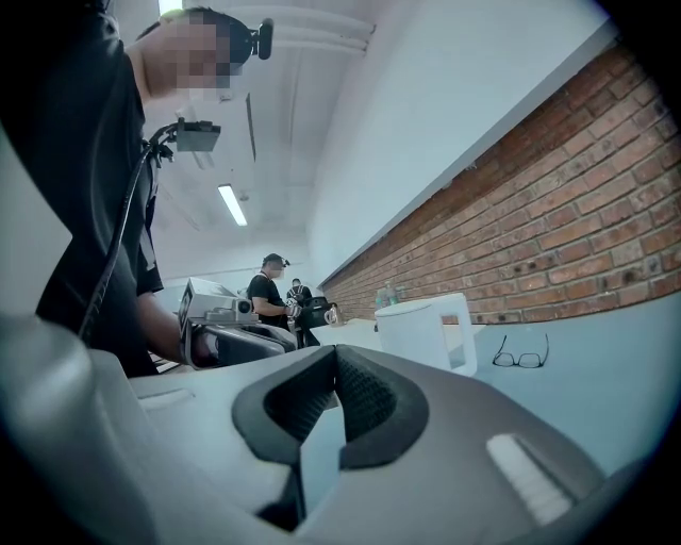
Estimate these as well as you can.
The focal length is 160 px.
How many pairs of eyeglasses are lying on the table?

One pair.

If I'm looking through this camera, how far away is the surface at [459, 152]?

453 millimetres

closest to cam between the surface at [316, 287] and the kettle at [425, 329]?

The kettle at [425, 329]

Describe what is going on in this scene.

A fisheye view looks past dark gripper jaws across a light-coloured table, with a white container with a handle standing beyond them. A person in dark clothing with a head-mounted camera leans in on the left, and others are farther back in the room. A brick wall with a white upper section runs along the right side.

